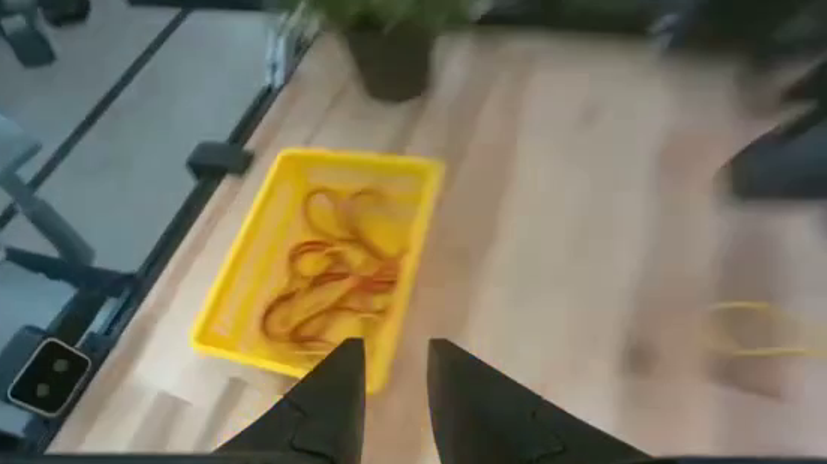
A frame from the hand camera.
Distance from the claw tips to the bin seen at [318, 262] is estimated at 240 mm.
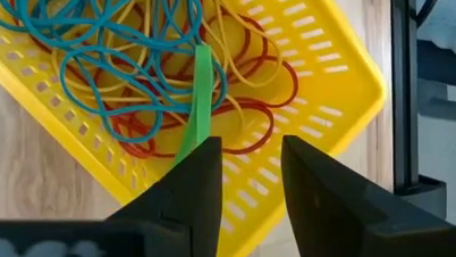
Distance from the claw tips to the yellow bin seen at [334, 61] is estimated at 78 mm.
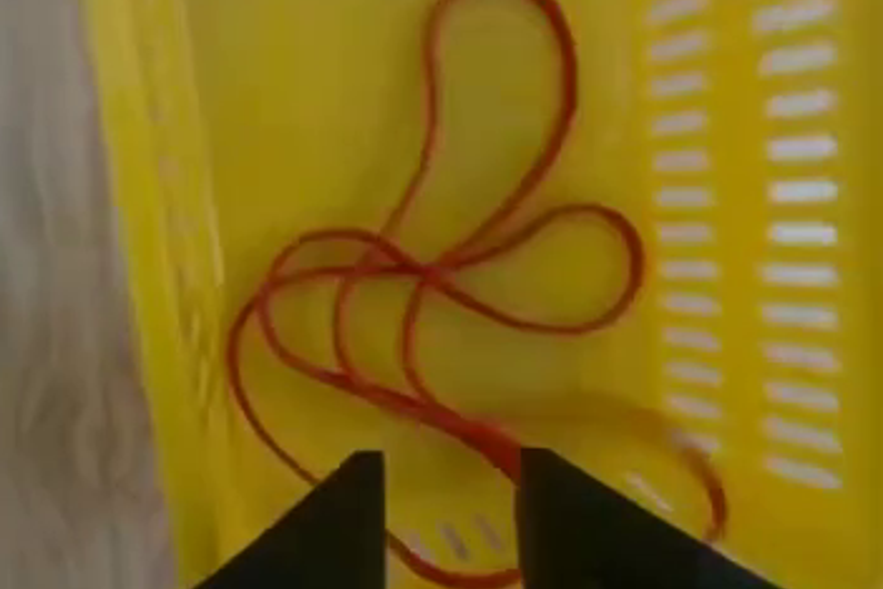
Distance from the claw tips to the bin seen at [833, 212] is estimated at 75 mm.
